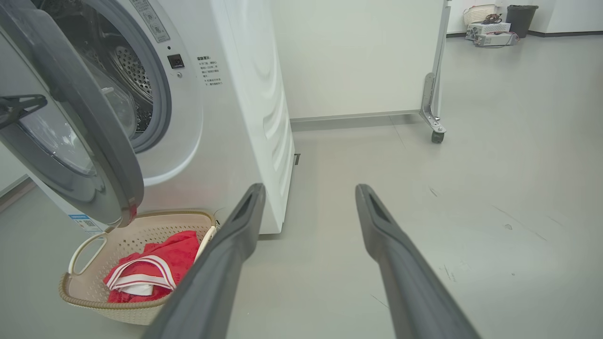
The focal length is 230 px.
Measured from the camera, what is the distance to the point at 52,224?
826 millimetres

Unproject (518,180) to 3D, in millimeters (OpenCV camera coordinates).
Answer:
(670, -25, 687)

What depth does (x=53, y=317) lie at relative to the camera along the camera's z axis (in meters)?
0.531

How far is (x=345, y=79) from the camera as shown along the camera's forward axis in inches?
36.08

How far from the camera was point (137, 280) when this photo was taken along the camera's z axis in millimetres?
486

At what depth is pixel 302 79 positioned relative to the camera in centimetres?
92.9

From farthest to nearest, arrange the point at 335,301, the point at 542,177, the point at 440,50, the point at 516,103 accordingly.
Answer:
the point at 516,103, the point at 440,50, the point at 542,177, the point at 335,301

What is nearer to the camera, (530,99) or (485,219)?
(485,219)

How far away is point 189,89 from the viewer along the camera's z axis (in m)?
0.401

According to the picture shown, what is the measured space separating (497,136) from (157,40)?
113.5cm

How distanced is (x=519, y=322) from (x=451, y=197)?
13.84 inches

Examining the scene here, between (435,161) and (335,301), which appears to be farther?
(435,161)

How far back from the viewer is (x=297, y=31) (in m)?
0.812

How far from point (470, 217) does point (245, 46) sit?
68.1 centimetres

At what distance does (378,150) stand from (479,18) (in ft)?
9.261

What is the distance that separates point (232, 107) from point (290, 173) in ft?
1.487

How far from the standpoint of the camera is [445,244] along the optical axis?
1.832 ft

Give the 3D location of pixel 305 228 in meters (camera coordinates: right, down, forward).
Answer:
(0.012, 0.115, 0.660)

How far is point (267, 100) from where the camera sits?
0.578 meters

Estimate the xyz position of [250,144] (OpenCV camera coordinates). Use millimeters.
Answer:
(-98, -85, 447)

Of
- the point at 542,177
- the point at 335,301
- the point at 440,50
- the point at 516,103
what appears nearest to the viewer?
the point at 335,301

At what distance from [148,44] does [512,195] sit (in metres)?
0.935

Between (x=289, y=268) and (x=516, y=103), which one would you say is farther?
(x=516, y=103)
